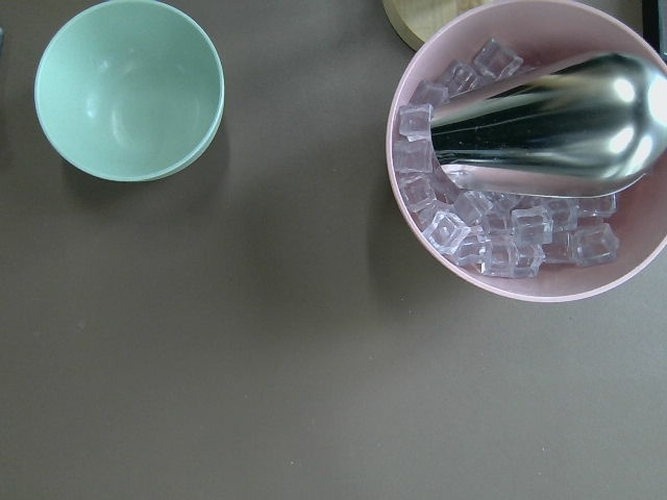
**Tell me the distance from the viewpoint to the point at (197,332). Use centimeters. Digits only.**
38.6

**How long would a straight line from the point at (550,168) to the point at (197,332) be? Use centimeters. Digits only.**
28.5

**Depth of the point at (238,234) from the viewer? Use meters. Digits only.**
0.393

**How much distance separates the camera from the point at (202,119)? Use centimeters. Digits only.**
38.4

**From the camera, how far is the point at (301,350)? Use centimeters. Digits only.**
38.7

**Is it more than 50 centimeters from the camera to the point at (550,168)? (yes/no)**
no

